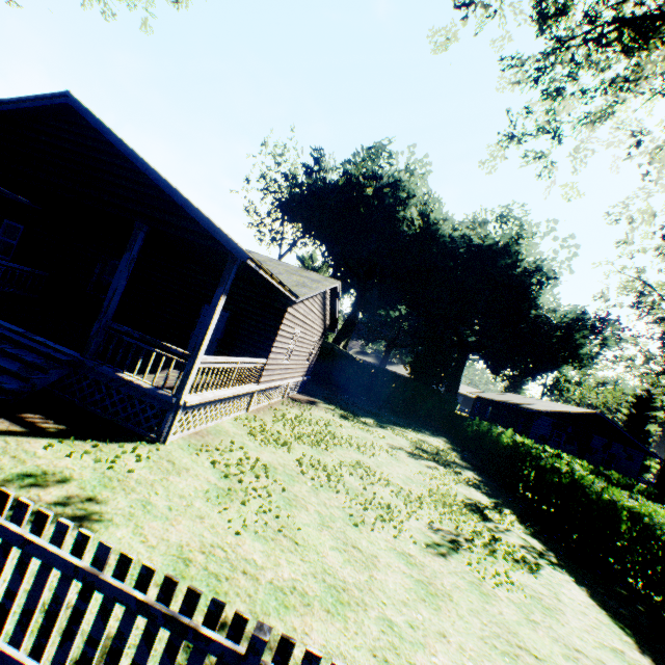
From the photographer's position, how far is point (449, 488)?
1223cm

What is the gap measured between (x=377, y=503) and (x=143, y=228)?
350 inches

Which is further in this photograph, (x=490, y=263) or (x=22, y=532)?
(x=490, y=263)

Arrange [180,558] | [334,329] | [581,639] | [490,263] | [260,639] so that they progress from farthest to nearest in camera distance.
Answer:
[490,263], [334,329], [581,639], [180,558], [260,639]

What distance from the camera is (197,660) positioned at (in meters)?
2.38

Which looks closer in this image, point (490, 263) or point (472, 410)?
point (490, 263)

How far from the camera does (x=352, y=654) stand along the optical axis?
3.95 meters

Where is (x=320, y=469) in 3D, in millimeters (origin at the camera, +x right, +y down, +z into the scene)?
(-338, 3865, 9406)

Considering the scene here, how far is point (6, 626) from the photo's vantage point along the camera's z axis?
8.48ft

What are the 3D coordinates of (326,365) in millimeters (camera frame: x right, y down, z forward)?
(-517, 2962, 30094)

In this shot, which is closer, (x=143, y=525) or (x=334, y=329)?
(x=143, y=525)

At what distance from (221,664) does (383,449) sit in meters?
12.7

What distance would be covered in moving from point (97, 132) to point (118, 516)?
8.81 metres

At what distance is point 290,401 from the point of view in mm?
16891

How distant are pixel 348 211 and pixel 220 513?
40509mm

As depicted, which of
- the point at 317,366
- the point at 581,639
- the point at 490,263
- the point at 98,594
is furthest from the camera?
the point at 490,263

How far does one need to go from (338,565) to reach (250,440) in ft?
15.6

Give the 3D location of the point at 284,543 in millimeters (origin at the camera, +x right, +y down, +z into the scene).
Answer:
(-800, 3500, 5504)

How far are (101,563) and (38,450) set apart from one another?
4.34 m

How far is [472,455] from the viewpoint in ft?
70.7

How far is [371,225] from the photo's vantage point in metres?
39.2

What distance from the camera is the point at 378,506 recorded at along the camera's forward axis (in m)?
8.37

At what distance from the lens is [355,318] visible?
51188mm
